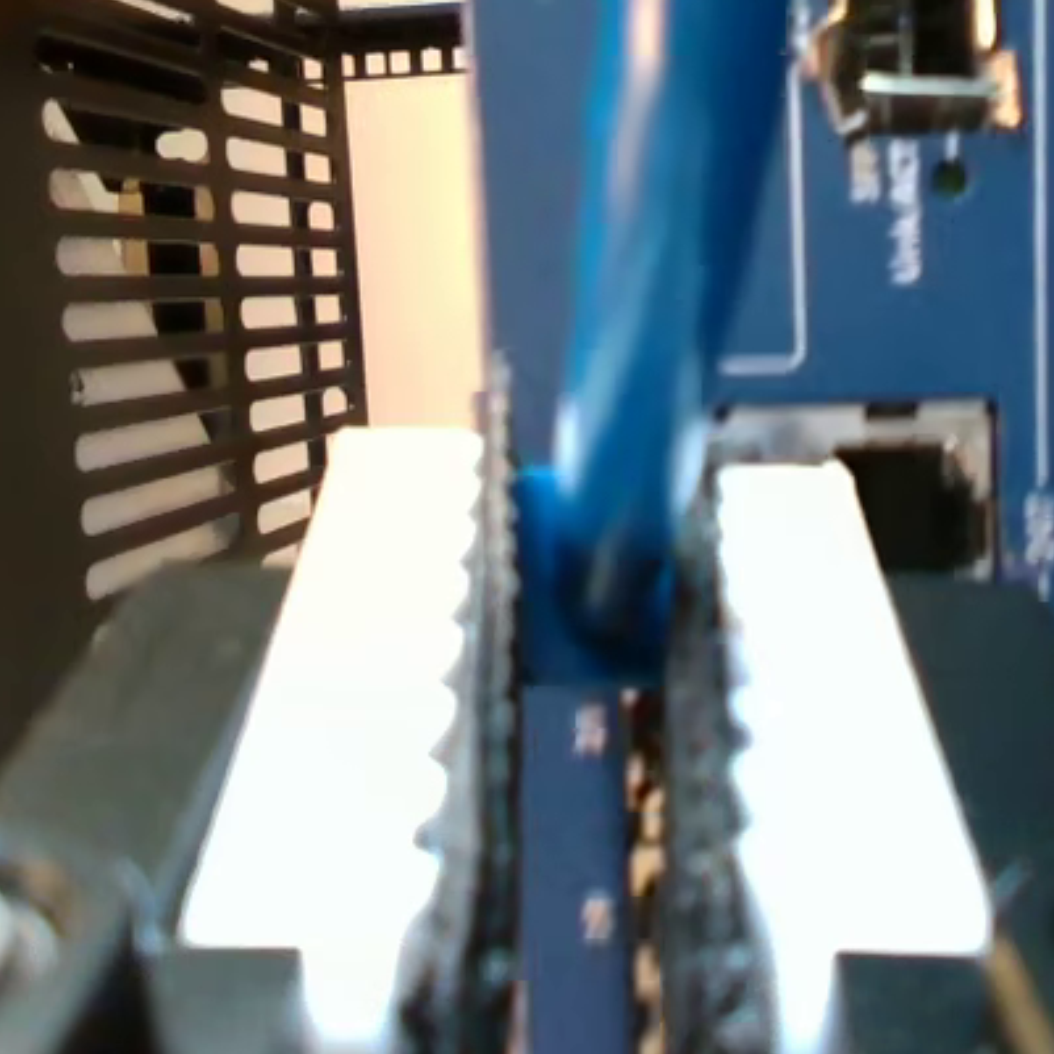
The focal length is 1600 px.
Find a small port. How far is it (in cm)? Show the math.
Pixel: (908, 59)
Edge pixels: (828, 14), (996, 3)
Size in pixels = √((996 − 828)² + (14 − 3)²) = 168 px
Physical size ≈ 1.1 cm
Distance = focal length × physical size / size in pixels = 1600 × 1.1 / 168 = 10.5 cm
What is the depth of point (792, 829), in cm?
7.3
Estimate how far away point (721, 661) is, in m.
0.087
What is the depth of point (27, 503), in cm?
34.0
